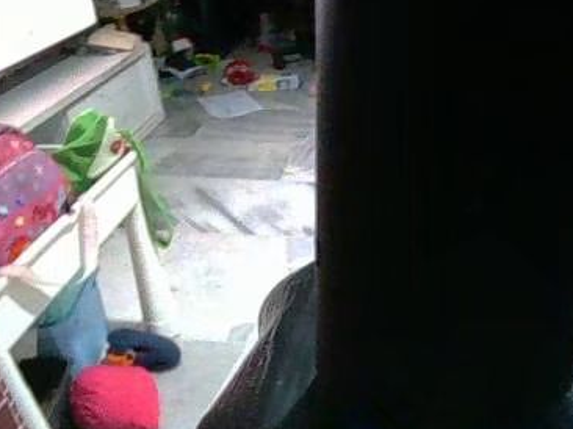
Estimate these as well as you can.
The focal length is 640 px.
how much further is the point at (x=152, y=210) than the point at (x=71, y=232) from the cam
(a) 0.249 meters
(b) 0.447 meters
a
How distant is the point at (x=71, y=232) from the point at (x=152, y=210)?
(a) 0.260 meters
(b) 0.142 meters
a
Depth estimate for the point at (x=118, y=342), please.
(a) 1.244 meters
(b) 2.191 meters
a
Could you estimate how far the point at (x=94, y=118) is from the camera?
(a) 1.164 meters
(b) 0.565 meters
a
